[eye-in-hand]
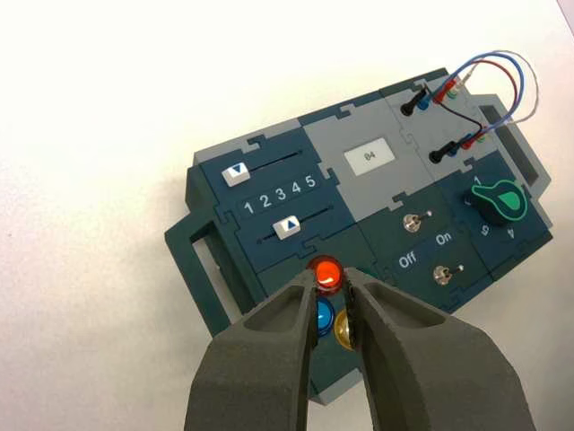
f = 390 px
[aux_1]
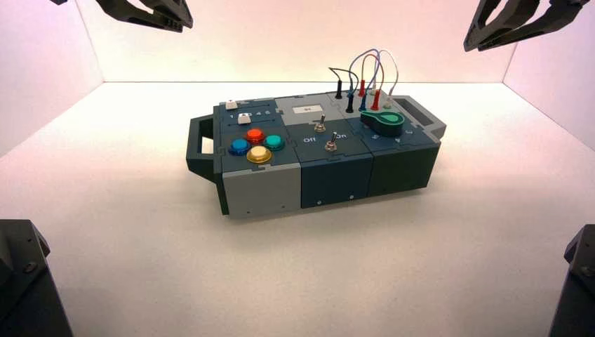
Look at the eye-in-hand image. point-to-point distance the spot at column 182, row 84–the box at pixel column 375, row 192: 24.3cm.
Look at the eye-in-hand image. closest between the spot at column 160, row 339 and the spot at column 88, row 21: The spot at column 160, row 339.
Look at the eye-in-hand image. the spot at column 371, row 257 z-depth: 33.2cm.
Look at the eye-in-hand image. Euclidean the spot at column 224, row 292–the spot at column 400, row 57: 39.7cm.
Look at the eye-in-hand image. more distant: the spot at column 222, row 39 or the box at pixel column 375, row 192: The spot at column 222, row 39.
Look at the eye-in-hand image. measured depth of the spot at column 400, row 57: 53.2cm.
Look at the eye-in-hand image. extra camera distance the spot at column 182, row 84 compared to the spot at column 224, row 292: 5.9cm.
